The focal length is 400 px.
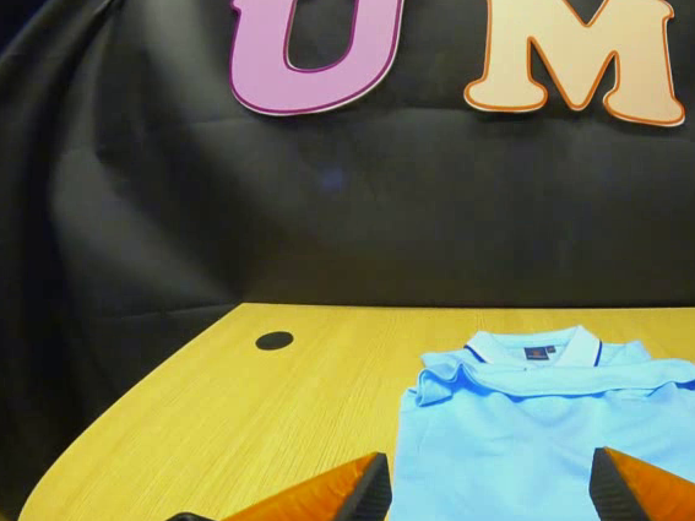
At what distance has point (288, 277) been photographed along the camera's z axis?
63.9 centimetres

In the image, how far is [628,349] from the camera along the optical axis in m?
0.355

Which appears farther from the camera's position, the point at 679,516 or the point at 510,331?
the point at 510,331

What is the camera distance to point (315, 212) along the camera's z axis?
1.929 ft

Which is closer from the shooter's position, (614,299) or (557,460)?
(557,460)

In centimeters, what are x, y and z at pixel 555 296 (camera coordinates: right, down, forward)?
(31.2, 5.9, 52.8)

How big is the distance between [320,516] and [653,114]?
2.068 feet

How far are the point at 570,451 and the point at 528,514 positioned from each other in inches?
3.25

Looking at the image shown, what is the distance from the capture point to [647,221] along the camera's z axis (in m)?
0.449

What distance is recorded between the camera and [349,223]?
22.84 inches

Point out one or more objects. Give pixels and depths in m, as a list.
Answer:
- wooden table (226,400): 0.397 m
- blue shirt (555,449): 0.246 m

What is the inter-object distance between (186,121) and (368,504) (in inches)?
26.03

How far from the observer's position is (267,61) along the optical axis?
1.738 feet

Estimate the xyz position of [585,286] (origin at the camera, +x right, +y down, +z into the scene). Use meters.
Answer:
(0.354, 0.040, 0.509)

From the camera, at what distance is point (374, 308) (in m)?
0.614

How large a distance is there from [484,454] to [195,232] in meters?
0.581

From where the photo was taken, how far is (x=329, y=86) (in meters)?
0.519
